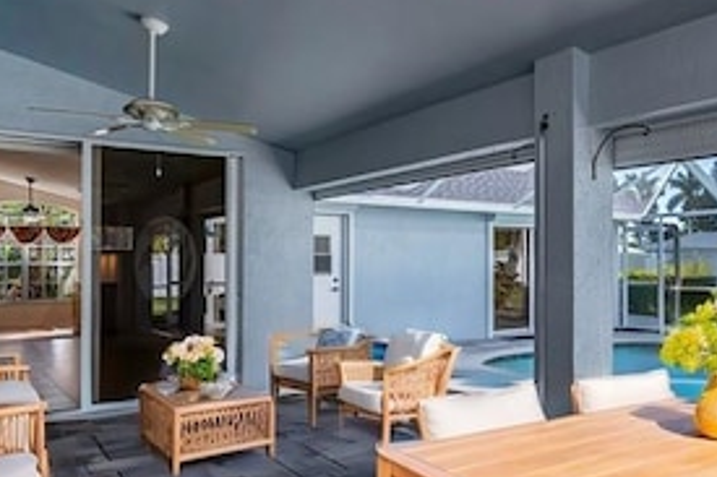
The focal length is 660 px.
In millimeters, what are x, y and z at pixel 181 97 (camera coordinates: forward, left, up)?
(6505, 1451, 1225)

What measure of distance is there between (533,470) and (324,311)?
26.4ft

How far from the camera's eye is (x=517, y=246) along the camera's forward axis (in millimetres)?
11573

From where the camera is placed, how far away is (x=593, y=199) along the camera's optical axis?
4.05 meters

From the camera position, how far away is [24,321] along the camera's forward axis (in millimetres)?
13302

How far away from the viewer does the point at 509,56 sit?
14.1ft

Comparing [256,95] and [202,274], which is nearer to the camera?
[256,95]

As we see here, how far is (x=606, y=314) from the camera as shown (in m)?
4.08

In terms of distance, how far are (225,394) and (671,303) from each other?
22.4ft

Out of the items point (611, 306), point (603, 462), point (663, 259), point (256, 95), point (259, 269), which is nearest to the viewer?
point (603, 462)

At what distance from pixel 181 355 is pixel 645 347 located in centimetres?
694

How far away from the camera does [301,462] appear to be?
4.39m

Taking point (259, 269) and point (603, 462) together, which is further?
point (259, 269)

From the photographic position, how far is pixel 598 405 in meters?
2.45

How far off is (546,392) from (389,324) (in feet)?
20.1

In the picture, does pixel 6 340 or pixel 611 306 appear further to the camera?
pixel 6 340

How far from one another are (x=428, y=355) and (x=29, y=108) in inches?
146

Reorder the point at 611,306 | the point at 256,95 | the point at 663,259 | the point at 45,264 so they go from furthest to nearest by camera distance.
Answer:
the point at 45,264 > the point at 663,259 > the point at 256,95 > the point at 611,306

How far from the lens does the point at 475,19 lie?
3882mm

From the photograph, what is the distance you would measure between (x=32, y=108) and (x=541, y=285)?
13.8 feet

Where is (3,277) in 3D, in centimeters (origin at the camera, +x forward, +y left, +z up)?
(1318, 579, -74)

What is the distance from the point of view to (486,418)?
7.40 ft

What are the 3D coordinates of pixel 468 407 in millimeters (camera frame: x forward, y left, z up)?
(2259, -396, -594)
